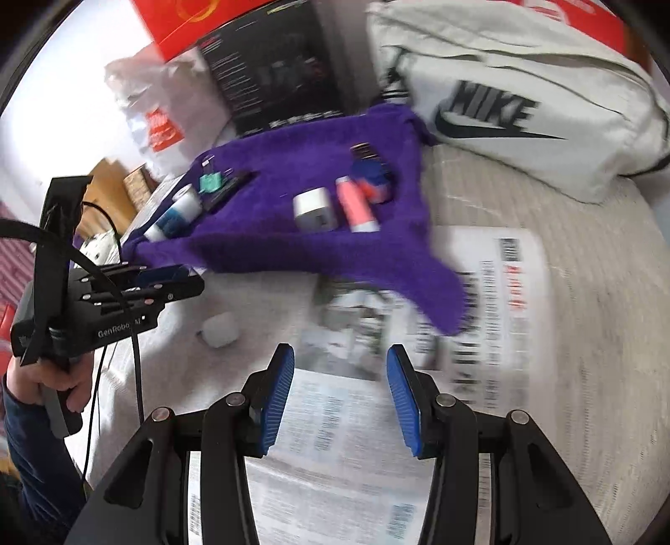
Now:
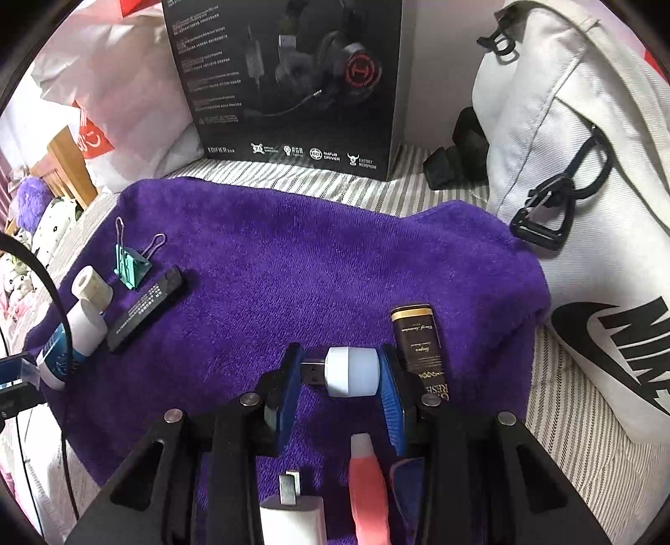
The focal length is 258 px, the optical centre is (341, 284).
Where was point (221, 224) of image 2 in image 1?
[265, 151]
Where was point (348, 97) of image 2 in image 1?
[314, 83]
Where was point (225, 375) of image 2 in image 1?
[277, 191]
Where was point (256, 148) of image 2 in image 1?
[272, 124]
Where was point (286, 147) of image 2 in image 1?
[290, 118]
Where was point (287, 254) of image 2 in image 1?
[301, 150]
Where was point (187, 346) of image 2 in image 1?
[256, 192]
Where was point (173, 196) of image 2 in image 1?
[234, 147]
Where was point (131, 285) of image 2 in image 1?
[215, 189]
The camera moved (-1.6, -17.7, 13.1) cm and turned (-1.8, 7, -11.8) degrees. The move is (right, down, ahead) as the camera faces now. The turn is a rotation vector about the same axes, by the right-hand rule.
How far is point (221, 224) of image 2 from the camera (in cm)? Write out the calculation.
Same point in image 1: (265, 151)
Lens distortion: too large to triangulate
Depth ≈ 16.8 cm
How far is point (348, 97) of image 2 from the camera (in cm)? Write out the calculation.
Same point in image 1: (314, 83)
Lens distortion: too large to triangulate
Depth ≈ 15.2 cm
